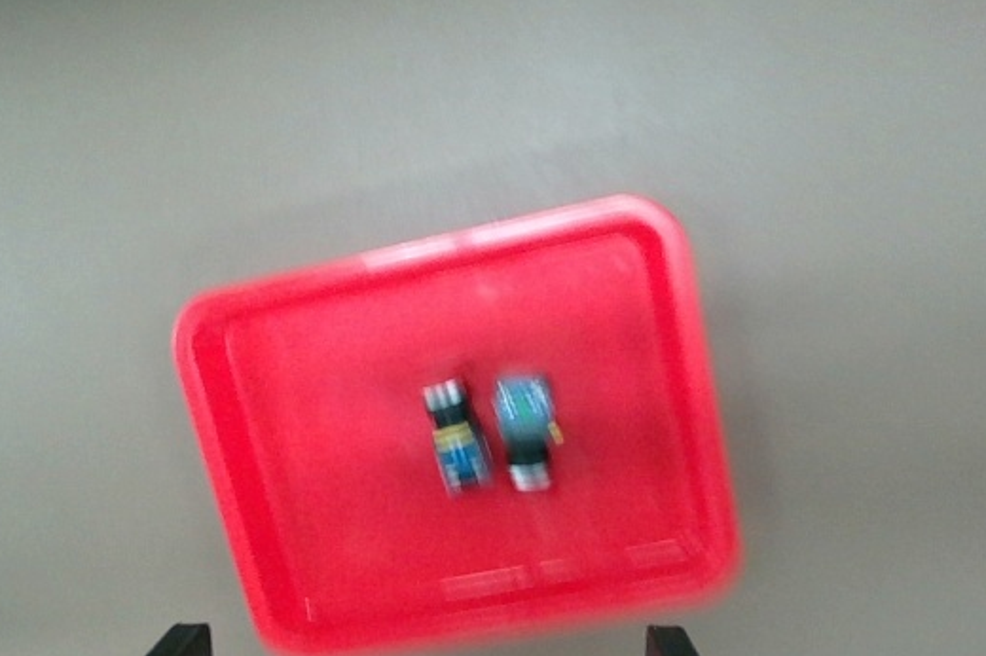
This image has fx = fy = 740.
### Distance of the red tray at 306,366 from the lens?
50.1 cm

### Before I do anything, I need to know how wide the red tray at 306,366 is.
33.0 cm

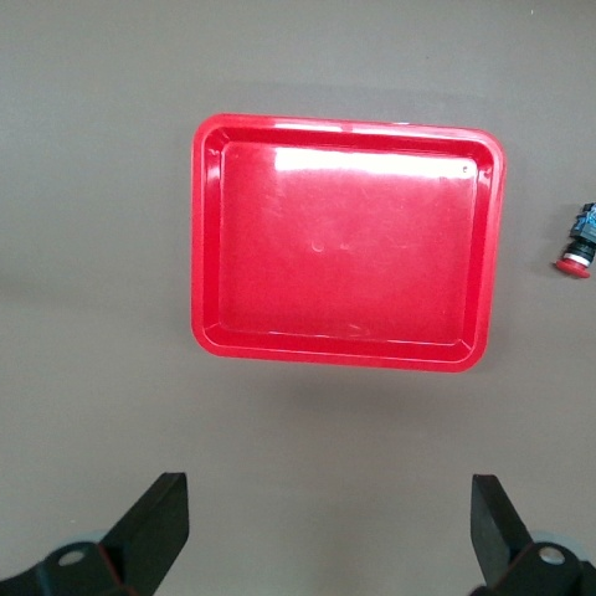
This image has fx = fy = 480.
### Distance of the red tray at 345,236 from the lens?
54.6 cm

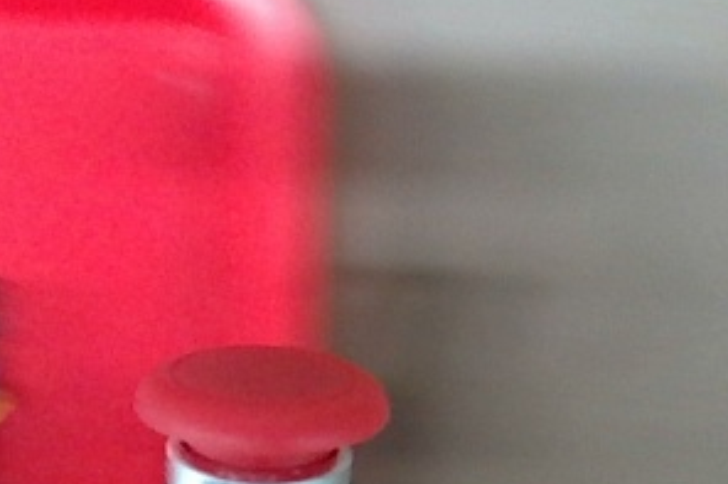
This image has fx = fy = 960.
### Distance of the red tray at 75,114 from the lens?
27.3 cm

